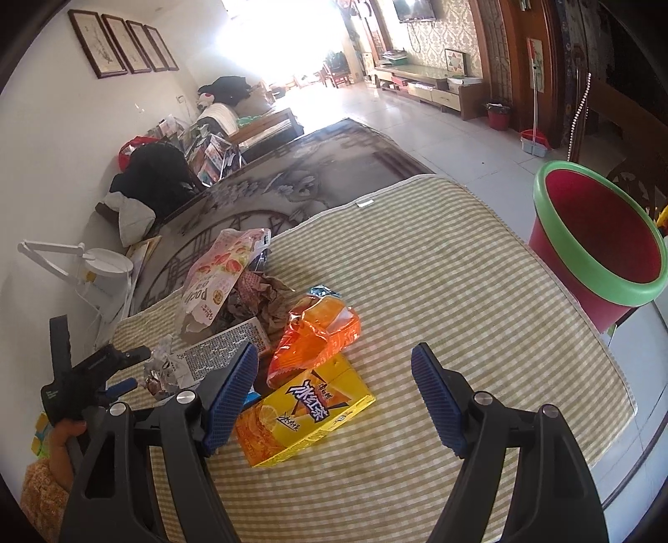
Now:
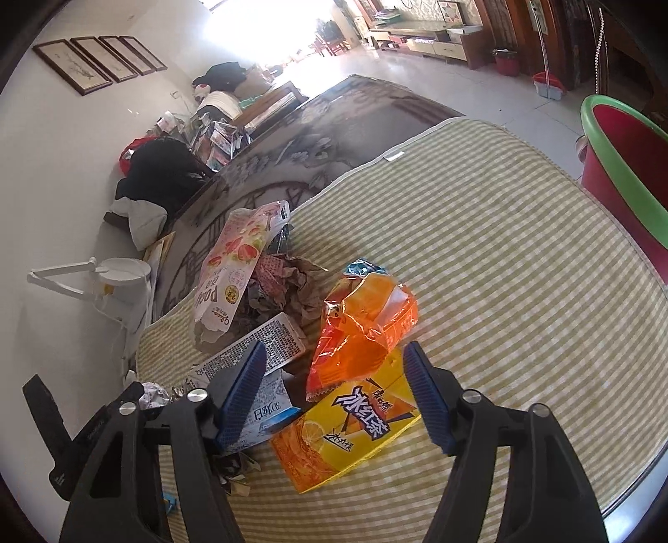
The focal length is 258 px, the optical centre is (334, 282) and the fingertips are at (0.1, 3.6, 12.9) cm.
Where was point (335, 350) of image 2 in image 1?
[293, 345]
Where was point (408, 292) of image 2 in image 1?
[354, 313]
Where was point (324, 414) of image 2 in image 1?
[278, 400]
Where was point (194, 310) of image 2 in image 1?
[182, 306]
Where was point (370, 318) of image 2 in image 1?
[322, 327]
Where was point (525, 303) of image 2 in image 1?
[451, 331]
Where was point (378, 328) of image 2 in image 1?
[327, 334]
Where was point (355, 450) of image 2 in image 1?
[301, 430]
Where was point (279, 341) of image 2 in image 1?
[250, 338]
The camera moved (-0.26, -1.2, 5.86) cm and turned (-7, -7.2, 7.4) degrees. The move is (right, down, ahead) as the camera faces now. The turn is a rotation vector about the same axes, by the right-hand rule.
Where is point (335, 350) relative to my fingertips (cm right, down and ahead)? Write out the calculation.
Same point in image 1: (293, 345)
Lens distortion: small
With the camera's turn undone = (293, 345) rotated by (7, 7.2, -7.4) degrees = (332, 315)
Disparity in y = 315 - 350 = -35 px
Pixels from centre = 315 - 282 = 33 px
Depth = (focal length · move down - pixels from centre · move ahead) / disparity = (258 · (-1.2) - 33 · 5.86) / (-35) = (-309.6 - 193.38) / (-35) = -502.98 / (-35) = 14.4 cm
Right of the camera = (x - centre x) · depth / focal length = (335 - 334) · 14.4 / 258 = 0.1 cm
Down from the camera = (y - centre y) · depth / focal length = (350 - 282) · 14.4 / 258 = 3.8 cm
Offset = (right, down, depth) - fingertips = (0.1, 3.8, 14.4) - (0.1, 3.6, 12.9) = (0.0, 0.2, 1.5) cm
If I closed now, would that point be between the fingertips? maybe
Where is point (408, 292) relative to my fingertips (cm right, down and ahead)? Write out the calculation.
Same point in image 1: (354, 313)
Lens distortion: too large to triangulate
Depth by eye ≈ 18.0 cm
Right of the camera = (x - centre x) · depth / focal length = (408 - 334) · 18.0 / 258 = 5.2 cm
Down from the camera = (y - centre y) · depth / focal length = (292 - 282) · 18.0 / 258 = 0.7 cm
Offset = (right, down, depth) - fingertips = (5.2, 0.7, 18.0) - (0.1, 3.6, 12.9) = (5.1, -2.9, 5.1) cm
If I closed now, would that point be between the fingertips? no
